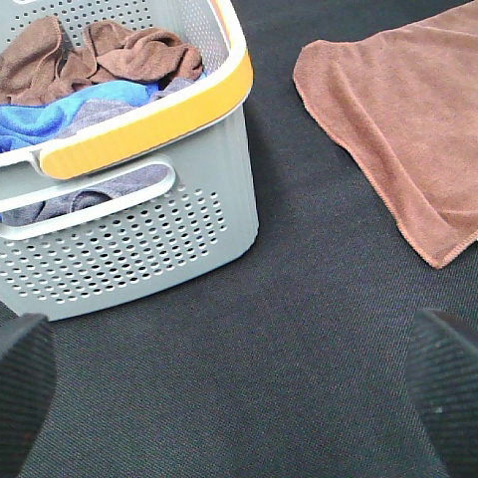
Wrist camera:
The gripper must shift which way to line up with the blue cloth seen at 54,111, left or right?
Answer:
Left
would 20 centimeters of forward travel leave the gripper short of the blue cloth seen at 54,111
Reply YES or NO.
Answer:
YES
